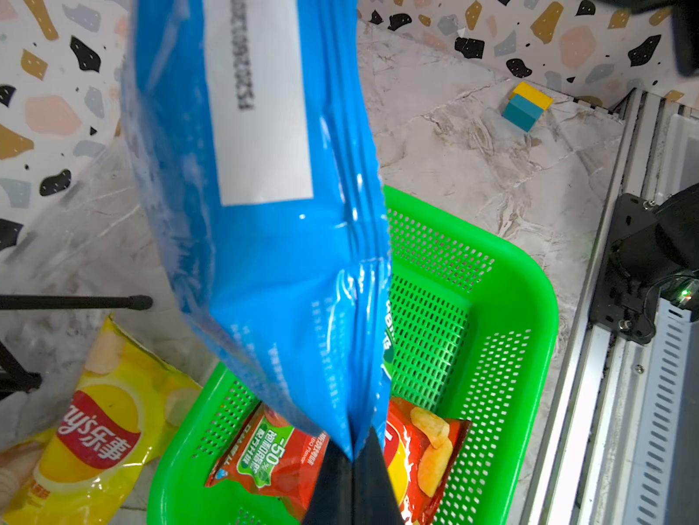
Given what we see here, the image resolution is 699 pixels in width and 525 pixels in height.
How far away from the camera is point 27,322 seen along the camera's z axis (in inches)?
14.61

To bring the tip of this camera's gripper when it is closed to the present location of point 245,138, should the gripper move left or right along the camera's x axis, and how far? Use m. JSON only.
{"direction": "left", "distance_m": 0.022}

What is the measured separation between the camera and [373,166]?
0.220 feet

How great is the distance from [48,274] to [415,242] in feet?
1.569

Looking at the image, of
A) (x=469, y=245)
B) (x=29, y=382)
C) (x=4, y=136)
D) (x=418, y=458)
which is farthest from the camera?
(x=4, y=136)

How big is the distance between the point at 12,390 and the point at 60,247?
6.91 inches

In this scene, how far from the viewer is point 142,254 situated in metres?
0.402

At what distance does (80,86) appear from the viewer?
438 mm

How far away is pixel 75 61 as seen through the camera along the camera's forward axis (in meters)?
0.422

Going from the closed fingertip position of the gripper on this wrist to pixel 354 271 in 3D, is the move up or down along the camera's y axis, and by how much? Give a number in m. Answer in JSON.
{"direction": "up", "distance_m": 0.052}

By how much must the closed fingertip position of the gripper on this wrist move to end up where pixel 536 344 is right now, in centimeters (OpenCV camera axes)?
(17.4, 1.8, 17.7)

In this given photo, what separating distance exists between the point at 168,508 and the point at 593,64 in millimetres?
790

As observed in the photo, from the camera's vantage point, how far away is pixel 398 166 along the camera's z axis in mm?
452

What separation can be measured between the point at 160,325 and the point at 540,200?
1.791 ft

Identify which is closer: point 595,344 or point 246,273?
point 246,273

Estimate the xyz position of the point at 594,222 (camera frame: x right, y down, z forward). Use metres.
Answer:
(0.353, -0.053, 0.420)

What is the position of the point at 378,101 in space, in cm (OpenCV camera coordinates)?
(4.8, -24.9, 49.6)

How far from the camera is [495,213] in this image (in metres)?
0.425

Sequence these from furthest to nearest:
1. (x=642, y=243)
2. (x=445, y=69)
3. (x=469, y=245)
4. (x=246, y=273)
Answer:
(x=445, y=69) → (x=642, y=243) → (x=469, y=245) → (x=246, y=273)

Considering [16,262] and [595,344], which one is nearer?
[595,344]

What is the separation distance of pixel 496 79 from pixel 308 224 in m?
0.594

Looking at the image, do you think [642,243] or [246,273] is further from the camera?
[642,243]

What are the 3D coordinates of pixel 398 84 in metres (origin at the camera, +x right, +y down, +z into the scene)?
(0.083, -0.283, 0.509)

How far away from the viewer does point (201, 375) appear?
1.150 ft

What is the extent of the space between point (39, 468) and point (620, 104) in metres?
0.902

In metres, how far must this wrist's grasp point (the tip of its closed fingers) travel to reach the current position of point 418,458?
0.211

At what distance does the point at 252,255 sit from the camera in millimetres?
61
